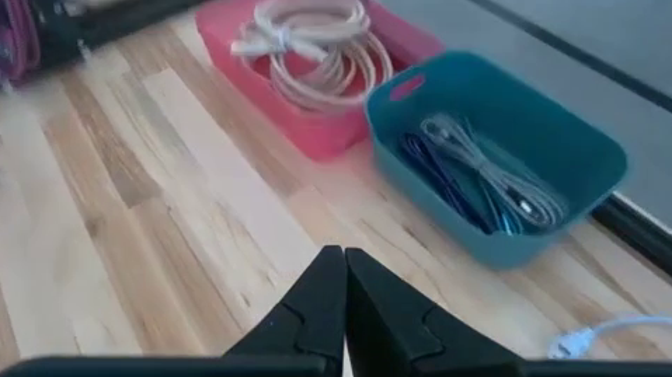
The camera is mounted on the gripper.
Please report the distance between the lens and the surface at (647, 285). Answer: Close to 0.401 m.
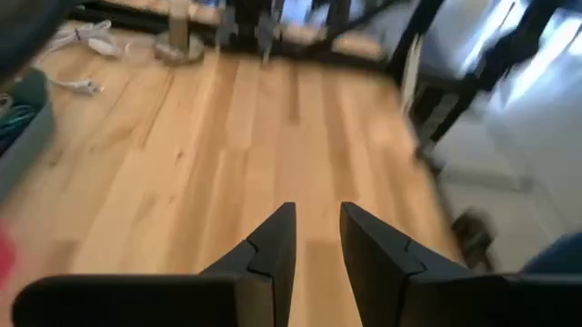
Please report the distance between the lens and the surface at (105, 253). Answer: Close to 0.339 m.
